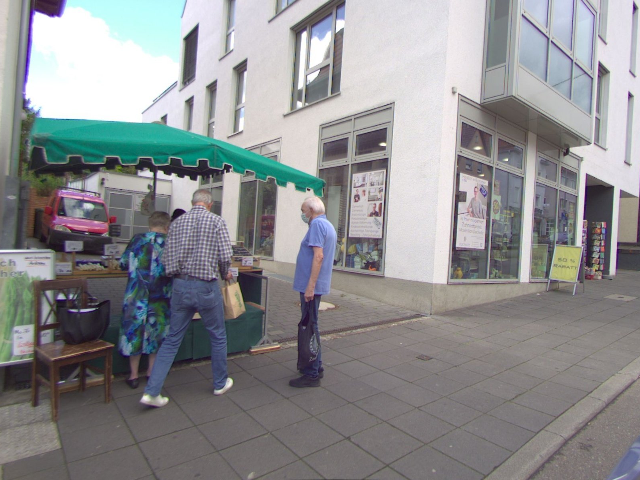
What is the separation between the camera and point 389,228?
779cm

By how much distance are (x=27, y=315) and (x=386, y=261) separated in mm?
5680

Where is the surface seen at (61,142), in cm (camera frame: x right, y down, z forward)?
(-186, -68, 295)

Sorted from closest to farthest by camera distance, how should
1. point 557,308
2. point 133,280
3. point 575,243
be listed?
point 133,280, point 557,308, point 575,243

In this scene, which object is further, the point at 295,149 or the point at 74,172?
the point at 295,149

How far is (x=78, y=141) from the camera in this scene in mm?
2991

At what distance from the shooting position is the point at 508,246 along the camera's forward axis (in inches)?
883

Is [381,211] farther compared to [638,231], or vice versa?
[638,231]

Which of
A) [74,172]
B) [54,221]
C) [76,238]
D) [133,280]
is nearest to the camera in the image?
[133,280]

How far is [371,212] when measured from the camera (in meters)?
8.26

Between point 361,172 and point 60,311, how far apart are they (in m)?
5.82

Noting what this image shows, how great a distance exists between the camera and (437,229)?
6882mm

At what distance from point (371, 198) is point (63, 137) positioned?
6.04 m

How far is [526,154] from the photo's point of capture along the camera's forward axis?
8739mm

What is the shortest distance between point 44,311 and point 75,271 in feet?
6.00

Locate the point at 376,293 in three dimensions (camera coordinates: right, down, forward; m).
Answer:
(1.16, 1.04, 7.99)

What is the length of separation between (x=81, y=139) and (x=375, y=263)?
6.08 m

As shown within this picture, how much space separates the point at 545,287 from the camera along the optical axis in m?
9.56

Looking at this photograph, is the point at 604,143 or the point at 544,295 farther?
the point at 604,143

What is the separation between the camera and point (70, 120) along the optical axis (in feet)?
12.3

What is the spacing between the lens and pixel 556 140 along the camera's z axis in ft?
31.5

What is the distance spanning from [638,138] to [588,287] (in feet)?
24.8

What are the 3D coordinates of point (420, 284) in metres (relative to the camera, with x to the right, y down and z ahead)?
(1.81, 0.76, 7.09)
